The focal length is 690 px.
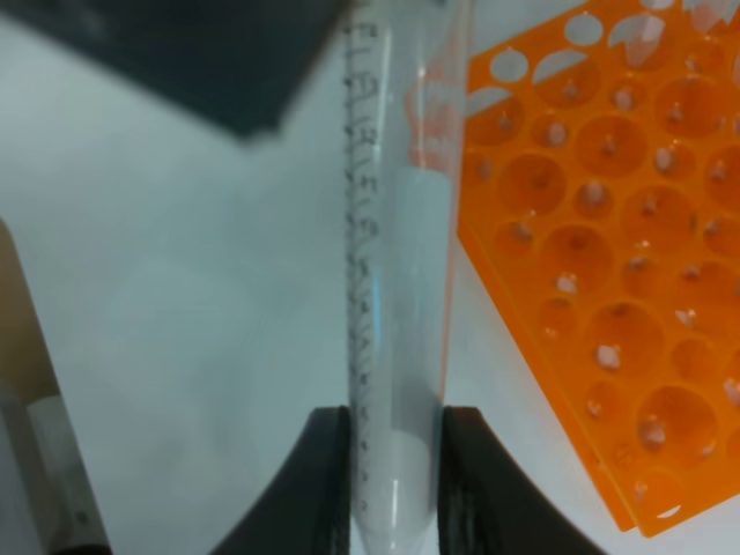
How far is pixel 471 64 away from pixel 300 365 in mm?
168

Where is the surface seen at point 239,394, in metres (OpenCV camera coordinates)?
(-0.062, 0.055, 0.341)

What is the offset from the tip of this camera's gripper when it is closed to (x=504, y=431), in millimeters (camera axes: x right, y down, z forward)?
(59, 38, 202)

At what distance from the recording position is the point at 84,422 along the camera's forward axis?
1.132 feet

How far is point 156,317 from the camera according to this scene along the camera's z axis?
0.358 meters

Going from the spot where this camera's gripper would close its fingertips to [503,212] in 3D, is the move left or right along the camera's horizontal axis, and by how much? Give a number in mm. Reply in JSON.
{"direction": "right", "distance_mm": 53}

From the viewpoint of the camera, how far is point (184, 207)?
1.227 feet

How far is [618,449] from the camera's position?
263 millimetres

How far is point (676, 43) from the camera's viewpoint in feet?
1.047

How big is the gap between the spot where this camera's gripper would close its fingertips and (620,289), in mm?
190

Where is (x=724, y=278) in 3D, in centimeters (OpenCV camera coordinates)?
(14.2, -0.2, 28.0)

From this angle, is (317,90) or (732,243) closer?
(732,243)

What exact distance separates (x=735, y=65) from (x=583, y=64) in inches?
2.53

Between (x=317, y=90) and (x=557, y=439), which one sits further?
(x=317, y=90)

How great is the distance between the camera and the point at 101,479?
9.8 cm

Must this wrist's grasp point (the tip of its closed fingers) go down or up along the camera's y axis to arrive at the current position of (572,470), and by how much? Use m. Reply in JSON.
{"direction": "down", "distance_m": 0.053}

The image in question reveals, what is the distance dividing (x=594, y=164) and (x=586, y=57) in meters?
0.055

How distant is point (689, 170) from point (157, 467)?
0.898 ft

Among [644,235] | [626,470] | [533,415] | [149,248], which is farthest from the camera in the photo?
[149,248]

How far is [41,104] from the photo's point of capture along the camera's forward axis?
40.4cm

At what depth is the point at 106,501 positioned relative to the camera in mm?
100

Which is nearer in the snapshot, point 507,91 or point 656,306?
point 656,306

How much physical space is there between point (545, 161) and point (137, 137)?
22.5 centimetres

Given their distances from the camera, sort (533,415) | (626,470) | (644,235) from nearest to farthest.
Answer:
(626,470) < (644,235) < (533,415)

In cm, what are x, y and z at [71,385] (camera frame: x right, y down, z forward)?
(-14.8, 5.2, 35.2)

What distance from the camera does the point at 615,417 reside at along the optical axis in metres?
0.267

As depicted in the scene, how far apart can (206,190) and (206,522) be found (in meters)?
0.169
